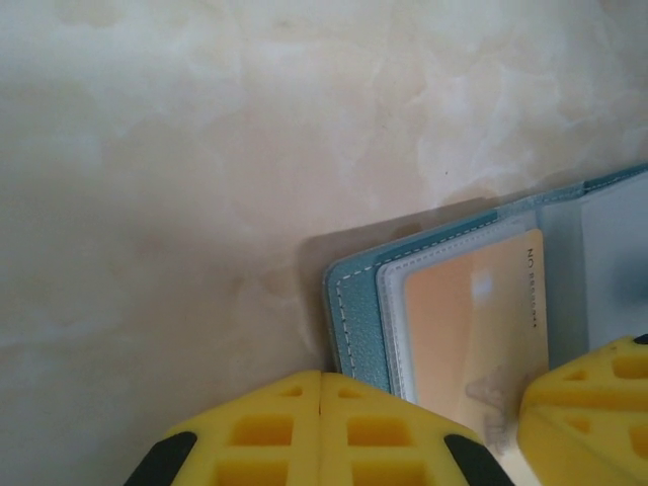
> Should the TCP slide left or right to align with the orange credit card at [477, 324]?
right
> Vertical offset of the orange credit card at [477, 324] w.r.t. gripper axis, end-effector frame. Report lengths in mm. Leave out the unit. Positive means down.
-7
